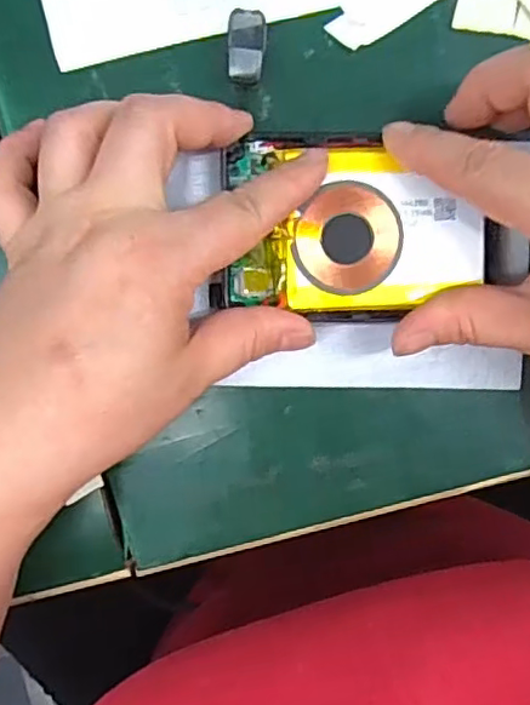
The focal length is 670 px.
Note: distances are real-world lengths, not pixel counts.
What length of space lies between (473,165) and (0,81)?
18.0 cm

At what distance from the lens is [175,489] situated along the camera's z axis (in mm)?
283

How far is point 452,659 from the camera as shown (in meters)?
0.205

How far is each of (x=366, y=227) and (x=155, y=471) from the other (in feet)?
0.432

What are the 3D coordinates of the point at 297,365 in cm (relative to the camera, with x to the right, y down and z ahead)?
(1.4, 0.5, 27.8)

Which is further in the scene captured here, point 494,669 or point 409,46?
point 409,46

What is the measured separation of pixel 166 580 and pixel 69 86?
27.6 cm

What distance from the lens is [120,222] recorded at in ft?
0.714

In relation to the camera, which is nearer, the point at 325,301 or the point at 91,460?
the point at 91,460

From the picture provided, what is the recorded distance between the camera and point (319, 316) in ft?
0.864

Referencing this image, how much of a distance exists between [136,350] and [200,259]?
3.6 cm

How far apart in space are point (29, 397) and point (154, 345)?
41mm

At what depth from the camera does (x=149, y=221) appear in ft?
0.714

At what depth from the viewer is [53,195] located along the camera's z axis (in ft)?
0.756

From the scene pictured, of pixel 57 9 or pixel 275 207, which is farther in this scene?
pixel 57 9

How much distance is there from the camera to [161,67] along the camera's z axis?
0.876 feet

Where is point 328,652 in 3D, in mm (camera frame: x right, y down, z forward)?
(21, 99, 218)

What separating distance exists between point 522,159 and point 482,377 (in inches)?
3.75

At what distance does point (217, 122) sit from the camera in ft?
0.789

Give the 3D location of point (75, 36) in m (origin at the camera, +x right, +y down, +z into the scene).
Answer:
(-0.071, -0.119, 0.266)

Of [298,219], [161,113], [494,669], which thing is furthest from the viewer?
[298,219]

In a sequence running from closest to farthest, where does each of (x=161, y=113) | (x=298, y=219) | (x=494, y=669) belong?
(x=494, y=669) → (x=161, y=113) → (x=298, y=219)

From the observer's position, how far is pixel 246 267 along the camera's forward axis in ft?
0.871
